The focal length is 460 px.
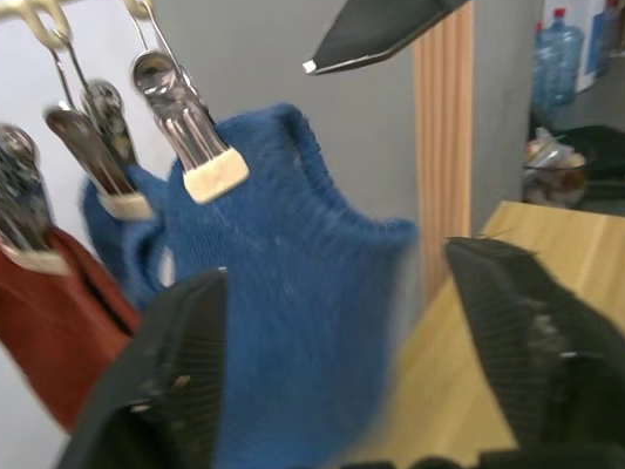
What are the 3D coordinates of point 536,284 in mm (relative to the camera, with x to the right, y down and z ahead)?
(39, 9, 80)

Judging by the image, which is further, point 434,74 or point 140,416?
point 434,74

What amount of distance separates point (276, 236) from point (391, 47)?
6.9 cm

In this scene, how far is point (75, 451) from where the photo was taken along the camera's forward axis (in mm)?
66

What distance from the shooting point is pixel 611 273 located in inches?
16.55

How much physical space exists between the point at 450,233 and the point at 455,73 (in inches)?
5.76

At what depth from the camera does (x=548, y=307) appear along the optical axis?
0.246 ft

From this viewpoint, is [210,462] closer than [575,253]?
Yes

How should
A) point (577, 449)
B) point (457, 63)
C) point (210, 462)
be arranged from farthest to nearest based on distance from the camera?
point (457, 63), point (210, 462), point (577, 449)

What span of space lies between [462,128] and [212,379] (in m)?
0.367

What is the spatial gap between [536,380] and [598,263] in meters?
0.432

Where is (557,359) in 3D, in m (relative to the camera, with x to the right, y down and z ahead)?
(0.037, 0.019, 0.069)

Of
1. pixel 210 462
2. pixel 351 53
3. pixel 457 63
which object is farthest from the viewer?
pixel 457 63

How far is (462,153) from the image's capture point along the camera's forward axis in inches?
16.10

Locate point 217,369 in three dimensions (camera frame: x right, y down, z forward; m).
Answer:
(-0.018, 0.026, 0.089)

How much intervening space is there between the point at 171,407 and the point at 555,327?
2.40 inches

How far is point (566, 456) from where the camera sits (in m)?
0.055

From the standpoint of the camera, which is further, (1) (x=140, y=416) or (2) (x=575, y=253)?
(2) (x=575, y=253)

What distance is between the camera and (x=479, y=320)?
0.090 meters

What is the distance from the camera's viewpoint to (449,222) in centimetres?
43.8

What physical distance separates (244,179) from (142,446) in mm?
102

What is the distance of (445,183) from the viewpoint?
16.70 inches

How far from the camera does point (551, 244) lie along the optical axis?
0.470m
